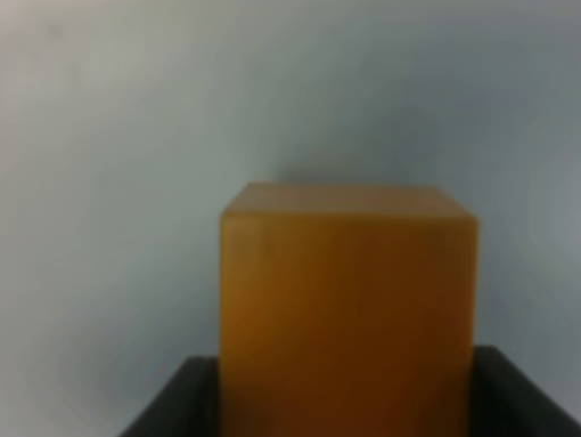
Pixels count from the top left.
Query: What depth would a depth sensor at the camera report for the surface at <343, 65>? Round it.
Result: 16 centimeters
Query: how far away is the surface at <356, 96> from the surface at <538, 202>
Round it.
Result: 6 centimeters
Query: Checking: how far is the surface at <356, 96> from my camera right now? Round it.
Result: 17 centimeters
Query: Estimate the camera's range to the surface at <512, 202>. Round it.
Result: 18 centimeters
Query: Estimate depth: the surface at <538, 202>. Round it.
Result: 18 centimeters
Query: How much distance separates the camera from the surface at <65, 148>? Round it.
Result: 16 centimeters
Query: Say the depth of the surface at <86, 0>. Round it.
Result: 15 centimeters
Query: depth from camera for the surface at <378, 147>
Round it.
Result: 17 centimeters
